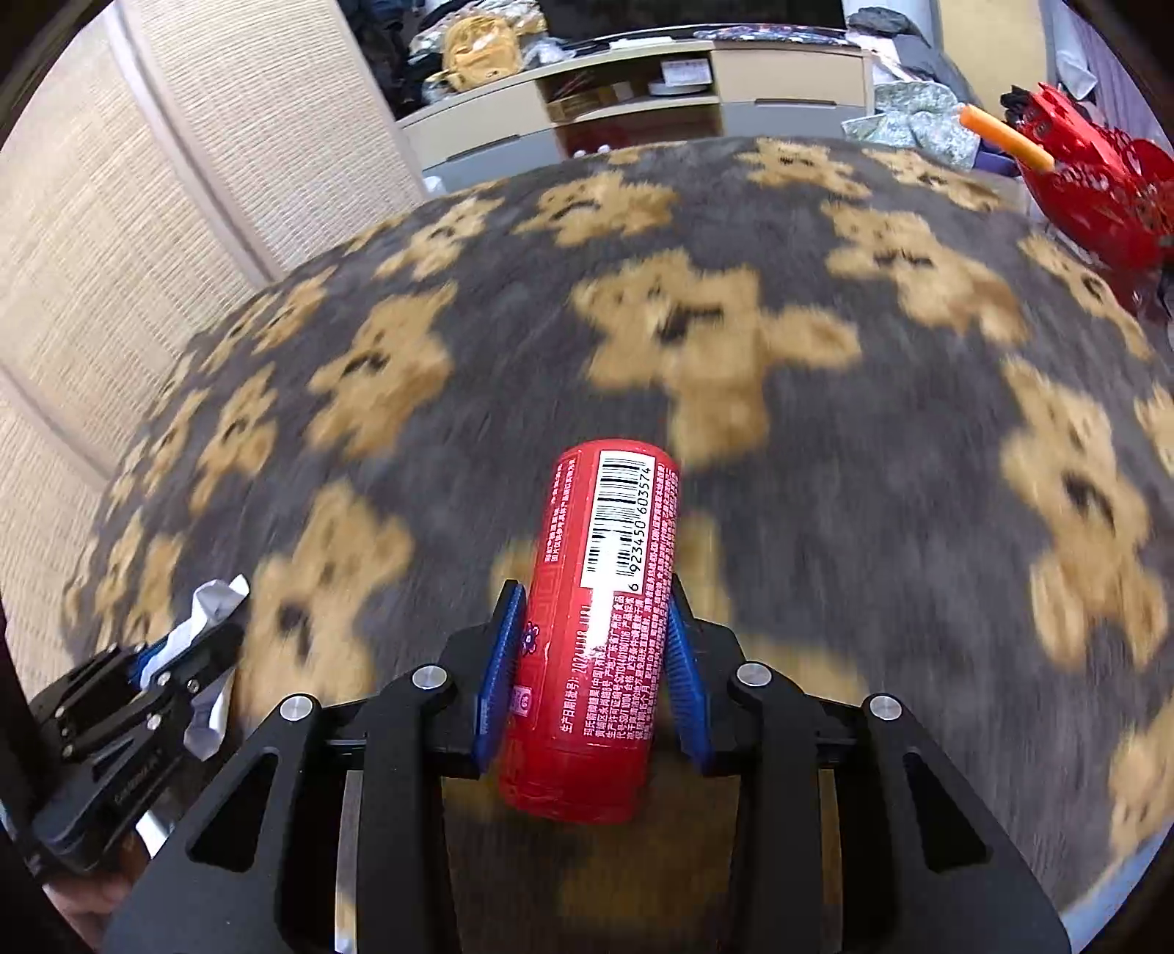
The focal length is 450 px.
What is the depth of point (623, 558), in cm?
9.8
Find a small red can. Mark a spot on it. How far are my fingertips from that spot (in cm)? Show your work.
Where the fingertips would meet: at (590, 607), depth ≈ 12.9 cm
Small red can: at (596, 607), depth ≈ 9.3 cm
Ahead = object depth - fingertip depth = 9.3 - 12.9 = -3.6 cm
Right of the fingertips ≈ 0.1 cm
Down from the fingertips ≈ -1.0 cm
Total distance = √(ahead² + right² + down²) = √((-3.6)² + 0.1² + (-1.0)²) = 3.7 cm
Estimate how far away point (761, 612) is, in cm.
11.0
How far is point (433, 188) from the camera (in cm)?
108.7
